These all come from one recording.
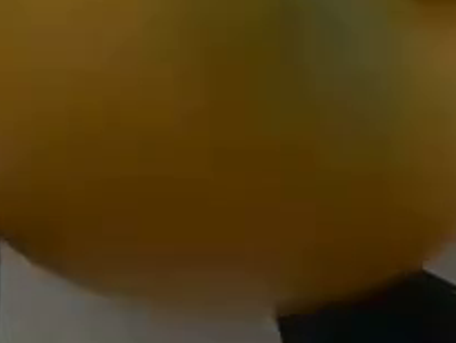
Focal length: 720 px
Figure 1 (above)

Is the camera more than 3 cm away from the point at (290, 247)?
yes
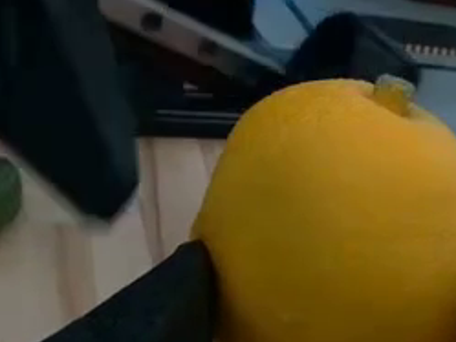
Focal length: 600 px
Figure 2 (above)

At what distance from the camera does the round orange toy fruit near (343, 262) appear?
8.5 cm
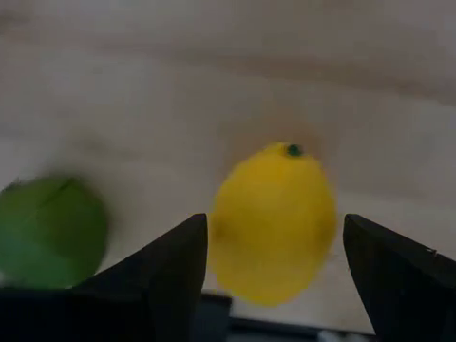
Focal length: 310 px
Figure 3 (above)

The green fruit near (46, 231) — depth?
12.9 cm
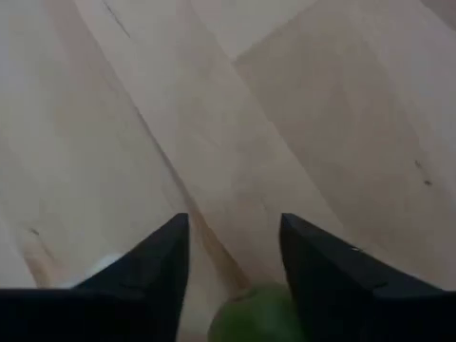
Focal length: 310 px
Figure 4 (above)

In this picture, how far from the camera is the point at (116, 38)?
14.4 cm
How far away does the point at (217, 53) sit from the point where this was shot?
13.4 cm
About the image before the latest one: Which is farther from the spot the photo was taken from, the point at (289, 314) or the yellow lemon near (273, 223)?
the point at (289, 314)
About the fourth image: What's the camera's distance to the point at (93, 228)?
14.2 cm
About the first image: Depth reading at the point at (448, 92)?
6.9 cm
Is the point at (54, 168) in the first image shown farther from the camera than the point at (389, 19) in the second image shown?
no
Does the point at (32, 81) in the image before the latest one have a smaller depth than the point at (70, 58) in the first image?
no
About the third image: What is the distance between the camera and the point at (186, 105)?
12.8 cm
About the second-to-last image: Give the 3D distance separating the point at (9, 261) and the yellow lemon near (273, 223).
11.2 cm
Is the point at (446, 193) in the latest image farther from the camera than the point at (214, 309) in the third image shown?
no
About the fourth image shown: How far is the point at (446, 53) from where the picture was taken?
11.8 cm
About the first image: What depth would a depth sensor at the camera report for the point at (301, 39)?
6.6 cm
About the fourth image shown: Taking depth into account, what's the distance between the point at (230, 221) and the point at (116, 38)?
10.1 cm
